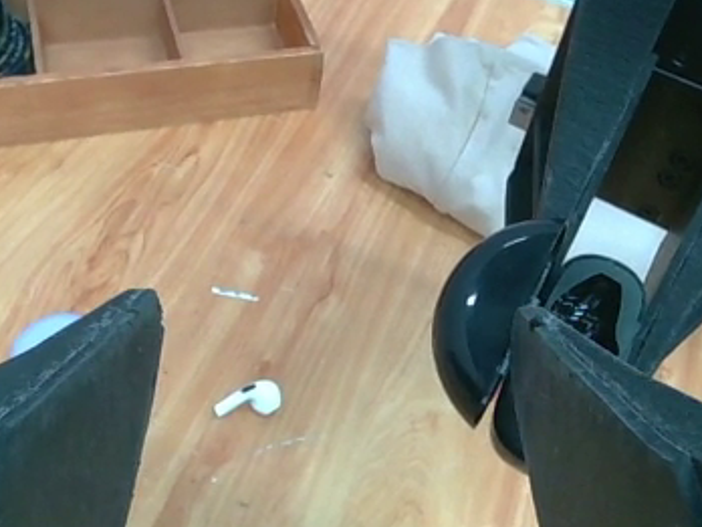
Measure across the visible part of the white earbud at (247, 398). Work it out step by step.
Real size ≈ 2.8 cm
Edge pixels: (224, 399), (280, 397)
Apparent size = √((280 - 224)² + (399 - 397)²) = 56 px
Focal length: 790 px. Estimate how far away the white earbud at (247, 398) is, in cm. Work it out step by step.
Distance from the camera = focal length · real size / apparent size = 790 · 2.8 / 56 = 39.5 cm
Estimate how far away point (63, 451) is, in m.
0.101
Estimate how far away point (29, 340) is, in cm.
37.8
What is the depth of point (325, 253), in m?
0.461
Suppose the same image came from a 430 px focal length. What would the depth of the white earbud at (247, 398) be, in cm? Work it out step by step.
Distance from the camera = focal length · real size / apparent size = 430 · 2.8 / 56 = 21.5 cm
